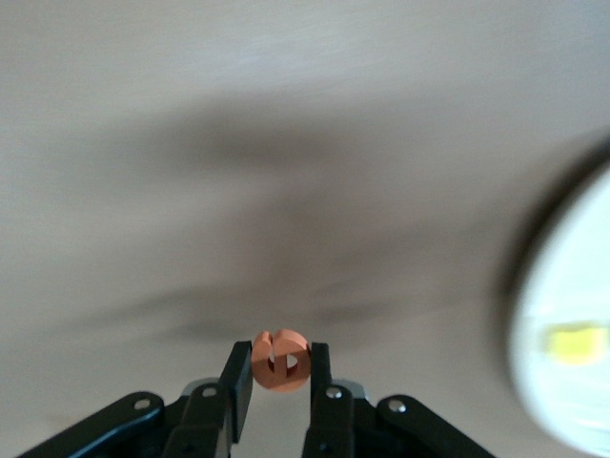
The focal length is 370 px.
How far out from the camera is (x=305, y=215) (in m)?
0.178

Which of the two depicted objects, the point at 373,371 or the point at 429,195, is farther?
the point at 373,371

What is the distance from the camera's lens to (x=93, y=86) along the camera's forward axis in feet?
0.506

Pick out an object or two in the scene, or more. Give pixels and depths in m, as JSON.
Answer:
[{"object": "yellow letter", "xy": [575, 343], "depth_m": 0.201}]

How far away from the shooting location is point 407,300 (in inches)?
7.70

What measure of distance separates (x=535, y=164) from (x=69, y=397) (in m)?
0.273

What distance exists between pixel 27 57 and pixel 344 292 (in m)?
0.174

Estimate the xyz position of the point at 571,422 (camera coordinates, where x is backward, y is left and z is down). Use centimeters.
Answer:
(-20.9, -15.1, 11.0)

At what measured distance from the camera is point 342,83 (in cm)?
16.0

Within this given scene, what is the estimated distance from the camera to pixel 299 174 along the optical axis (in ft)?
0.562

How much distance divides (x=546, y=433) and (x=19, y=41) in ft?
1.141

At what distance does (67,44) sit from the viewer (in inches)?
5.85

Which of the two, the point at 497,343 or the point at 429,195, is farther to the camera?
the point at 497,343

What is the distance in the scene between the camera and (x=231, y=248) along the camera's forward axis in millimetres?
181

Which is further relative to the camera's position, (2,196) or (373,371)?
(373,371)

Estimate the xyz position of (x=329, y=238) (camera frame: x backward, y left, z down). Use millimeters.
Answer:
(-182, -11, 4)

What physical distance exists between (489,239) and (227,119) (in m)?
0.140

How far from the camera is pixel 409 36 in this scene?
155 millimetres
